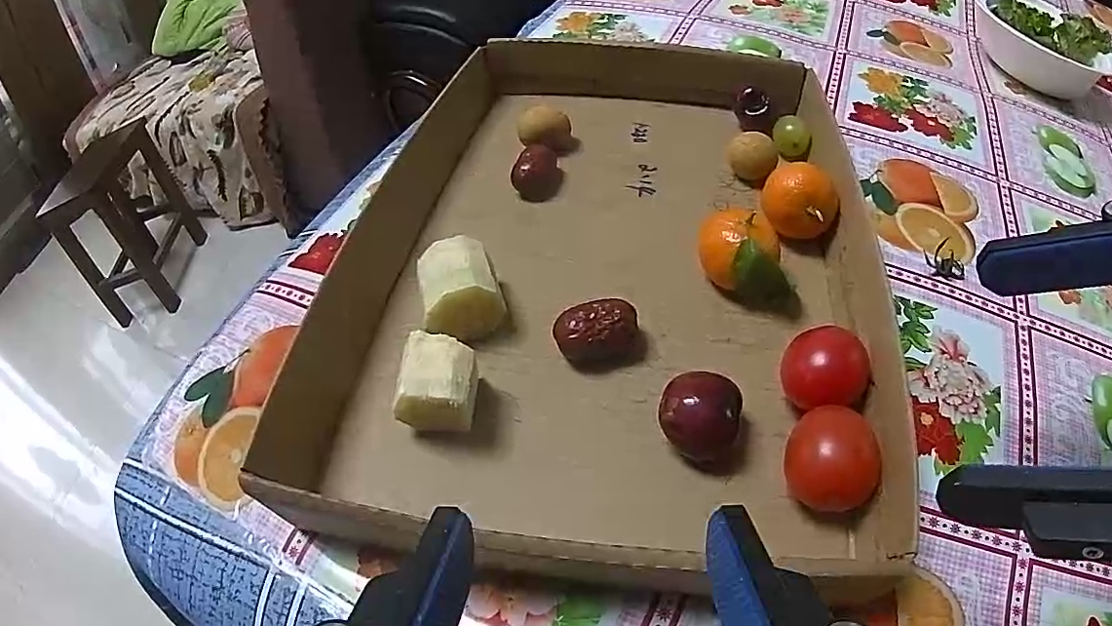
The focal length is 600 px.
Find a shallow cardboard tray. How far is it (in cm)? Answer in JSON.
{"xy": [870, 310], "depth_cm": 20.9}
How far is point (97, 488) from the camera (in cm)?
110.7
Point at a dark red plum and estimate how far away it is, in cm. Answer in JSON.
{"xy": [699, 413], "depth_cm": 18.7}
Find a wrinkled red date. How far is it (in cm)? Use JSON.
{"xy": [596, 332], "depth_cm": 21.5}
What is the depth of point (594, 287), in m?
0.25
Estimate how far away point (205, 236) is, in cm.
160.7
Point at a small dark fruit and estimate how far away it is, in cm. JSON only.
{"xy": [752, 104], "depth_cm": 31.4}
